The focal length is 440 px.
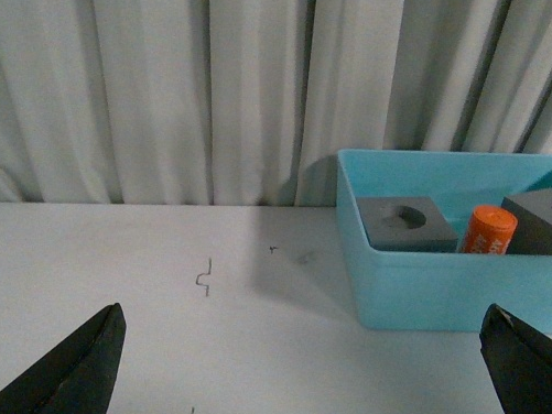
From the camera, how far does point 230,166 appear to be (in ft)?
2.02

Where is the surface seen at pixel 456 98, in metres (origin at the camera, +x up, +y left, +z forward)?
(0.140, -0.233, 0.582)

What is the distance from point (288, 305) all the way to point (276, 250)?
0.10m

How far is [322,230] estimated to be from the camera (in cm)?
60.6

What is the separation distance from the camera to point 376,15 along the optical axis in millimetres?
510

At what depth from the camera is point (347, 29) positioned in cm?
50.9

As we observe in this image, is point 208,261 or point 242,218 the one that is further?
point 242,218

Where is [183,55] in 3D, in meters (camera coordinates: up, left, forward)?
(0.184, 0.113, 0.534)

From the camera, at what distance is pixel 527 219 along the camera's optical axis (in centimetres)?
50.4

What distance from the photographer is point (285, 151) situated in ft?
1.98

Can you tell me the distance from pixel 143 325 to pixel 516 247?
42.9 centimetres

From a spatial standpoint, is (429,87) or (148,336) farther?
(429,87)

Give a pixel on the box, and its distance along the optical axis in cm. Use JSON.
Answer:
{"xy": [432, 292], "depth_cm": 41.9}

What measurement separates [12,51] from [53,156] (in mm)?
143

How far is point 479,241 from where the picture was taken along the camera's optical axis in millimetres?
477

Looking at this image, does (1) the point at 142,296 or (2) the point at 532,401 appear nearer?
(2) the point at 532,401

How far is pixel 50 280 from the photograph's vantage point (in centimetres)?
49.6

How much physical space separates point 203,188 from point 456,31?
0.39 metres
